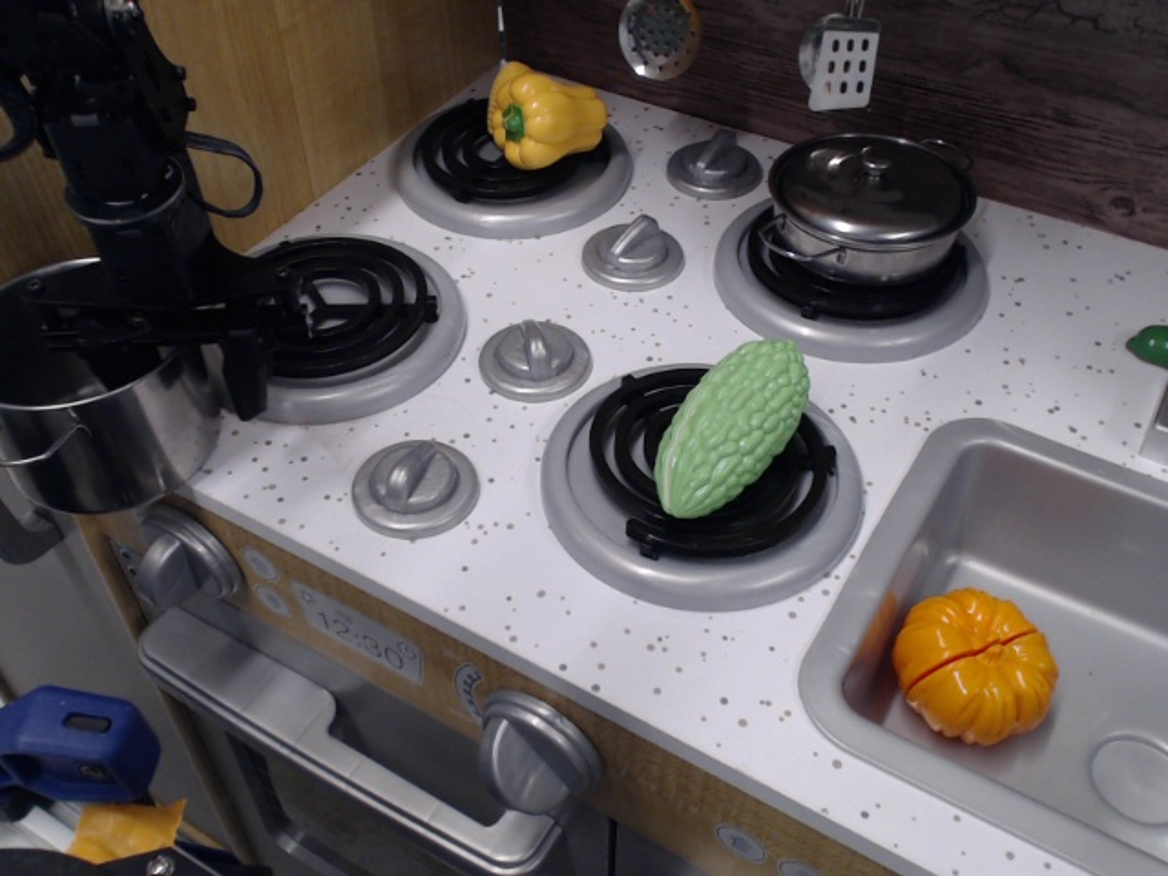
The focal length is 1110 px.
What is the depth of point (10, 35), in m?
0.302
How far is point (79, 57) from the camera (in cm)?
32.3
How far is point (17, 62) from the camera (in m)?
0.325
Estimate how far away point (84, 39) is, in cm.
31.1
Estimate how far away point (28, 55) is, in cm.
31.9
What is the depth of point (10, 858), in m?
0.257
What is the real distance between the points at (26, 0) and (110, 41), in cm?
3.9
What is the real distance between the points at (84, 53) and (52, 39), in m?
0.014
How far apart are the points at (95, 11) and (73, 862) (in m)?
0.230
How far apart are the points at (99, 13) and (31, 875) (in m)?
0.233
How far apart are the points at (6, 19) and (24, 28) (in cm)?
0.7
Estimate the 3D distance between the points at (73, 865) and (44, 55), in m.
0.222
